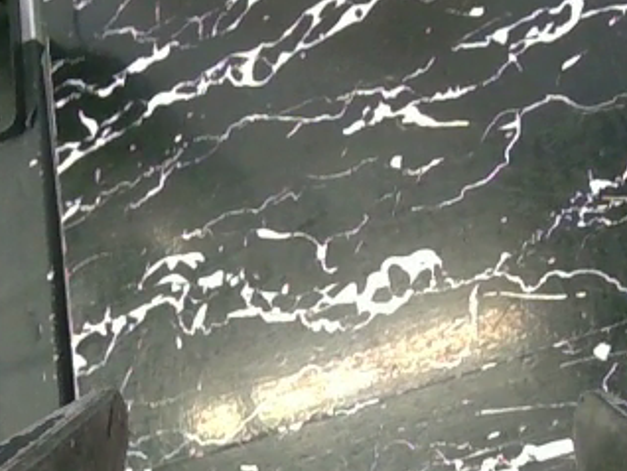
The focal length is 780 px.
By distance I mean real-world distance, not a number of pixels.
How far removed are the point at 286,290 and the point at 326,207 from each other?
0.046 metres

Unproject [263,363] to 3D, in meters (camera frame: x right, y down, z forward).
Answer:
(-0.024, 0.062, 0.371)

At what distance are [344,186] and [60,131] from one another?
0.650ft

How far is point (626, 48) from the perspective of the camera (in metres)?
0.363

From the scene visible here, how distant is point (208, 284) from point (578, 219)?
0.186 meters

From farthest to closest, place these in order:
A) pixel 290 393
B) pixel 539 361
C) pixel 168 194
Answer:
pixel 168 194 > pixel 290 393 > pixel 539 361

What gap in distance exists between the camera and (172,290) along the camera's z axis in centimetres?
40.8

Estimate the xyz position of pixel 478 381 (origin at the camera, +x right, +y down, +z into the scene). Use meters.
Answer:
(0.071, 0.063, 0.328)

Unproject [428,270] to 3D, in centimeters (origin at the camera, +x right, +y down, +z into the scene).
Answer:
(5.4, 1.7, 35.7)

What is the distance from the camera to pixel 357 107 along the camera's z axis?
408 millimetres

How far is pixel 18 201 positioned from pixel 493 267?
289 mm

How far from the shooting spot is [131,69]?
484 mm

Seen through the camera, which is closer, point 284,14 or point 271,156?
point 271,156

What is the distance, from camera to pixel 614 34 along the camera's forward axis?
0.368 m

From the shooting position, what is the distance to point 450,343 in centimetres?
33.9

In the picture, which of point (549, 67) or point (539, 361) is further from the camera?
point (549, 67)

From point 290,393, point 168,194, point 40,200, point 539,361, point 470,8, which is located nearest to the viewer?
point 539,361

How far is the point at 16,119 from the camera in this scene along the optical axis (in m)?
0.491

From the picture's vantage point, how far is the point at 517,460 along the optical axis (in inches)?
12.14

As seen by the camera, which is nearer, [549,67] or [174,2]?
[549,67]

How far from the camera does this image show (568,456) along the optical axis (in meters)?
0.301

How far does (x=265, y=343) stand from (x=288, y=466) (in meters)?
0.061

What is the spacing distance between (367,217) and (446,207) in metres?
0.039
